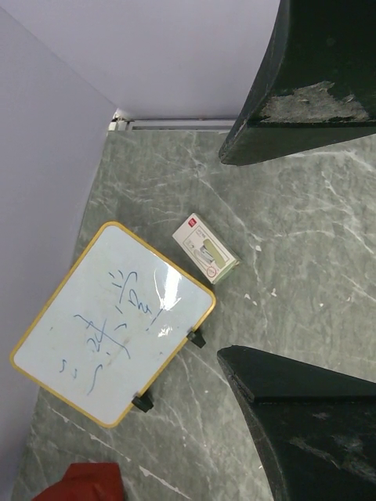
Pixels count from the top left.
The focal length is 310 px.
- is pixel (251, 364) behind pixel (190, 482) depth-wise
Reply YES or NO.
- NO.
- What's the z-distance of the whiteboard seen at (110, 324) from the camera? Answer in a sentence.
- The camera depth at the whiteboard seen at (110, 324) is 19.2 in.
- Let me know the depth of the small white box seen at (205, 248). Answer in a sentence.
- From the viewpoint of this photo, the small white box seen at (205, 248) is 19.2 in away.
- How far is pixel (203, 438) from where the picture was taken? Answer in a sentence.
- Measured from the camera, pixel (203, 438) is 18.7 in away.
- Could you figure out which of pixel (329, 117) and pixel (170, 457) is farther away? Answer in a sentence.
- As for pixel (329, 117) and pixel (170, 457), the farther away is pixel (170, 457).
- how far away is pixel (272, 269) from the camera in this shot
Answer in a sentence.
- Looking through the camera, pixel (272, 269) is about 18.6 in away.
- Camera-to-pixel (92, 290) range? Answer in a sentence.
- The range from the camera to pixel (92, 290) is 18.8 in.
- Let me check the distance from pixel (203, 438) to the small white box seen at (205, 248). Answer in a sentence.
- As the crow flies, pixel (203, 438) to the small white box seen at (205, 248) is 11.6 in.
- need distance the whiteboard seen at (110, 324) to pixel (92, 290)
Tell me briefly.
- Straight-line distance, the whiteboard seen at (110, 324) to pixel (92, 290): 2.4 in.
